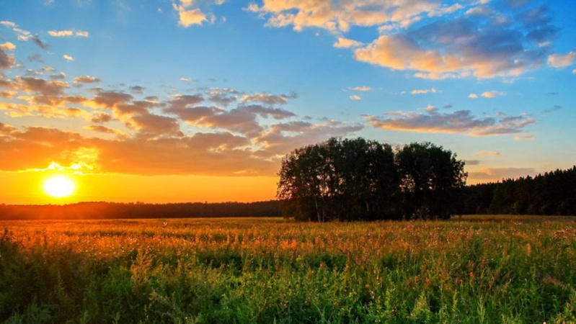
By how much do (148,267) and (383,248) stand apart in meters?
5.40

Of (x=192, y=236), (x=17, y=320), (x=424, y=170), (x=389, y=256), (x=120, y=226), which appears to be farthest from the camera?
(x=424, y=170)

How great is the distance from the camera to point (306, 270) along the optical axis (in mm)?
8797

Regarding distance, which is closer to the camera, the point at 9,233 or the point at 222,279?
the point at 222,279

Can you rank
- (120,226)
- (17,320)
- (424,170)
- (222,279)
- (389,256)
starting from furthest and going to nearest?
1. (424,170)
2. (120,226)
3. (389,256)
4. (222,279)
5. (17,320)

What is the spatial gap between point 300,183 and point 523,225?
126 feet

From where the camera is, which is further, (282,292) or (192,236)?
(192,236)

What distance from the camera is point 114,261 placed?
361 inches

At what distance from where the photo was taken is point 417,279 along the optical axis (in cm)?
739

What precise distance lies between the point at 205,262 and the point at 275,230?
383 inches

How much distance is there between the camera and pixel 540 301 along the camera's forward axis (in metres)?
6.76

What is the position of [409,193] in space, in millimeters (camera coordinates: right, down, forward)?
(17186, 4424, 59188)

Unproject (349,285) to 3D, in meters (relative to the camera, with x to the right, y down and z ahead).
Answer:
(1.06, 2.14, 7.26)

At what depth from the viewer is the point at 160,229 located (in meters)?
27.6

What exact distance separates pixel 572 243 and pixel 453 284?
5.36 m

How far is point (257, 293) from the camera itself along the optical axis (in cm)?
686

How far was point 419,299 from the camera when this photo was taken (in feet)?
21.6

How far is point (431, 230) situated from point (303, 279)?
33.9ft

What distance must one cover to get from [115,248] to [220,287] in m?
4.46

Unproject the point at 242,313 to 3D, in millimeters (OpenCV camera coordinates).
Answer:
(-662, 2212, 6117)

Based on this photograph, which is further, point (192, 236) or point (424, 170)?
point (424, 170)

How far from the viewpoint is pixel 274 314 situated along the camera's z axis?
20.3ft

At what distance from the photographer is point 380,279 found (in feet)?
23.6
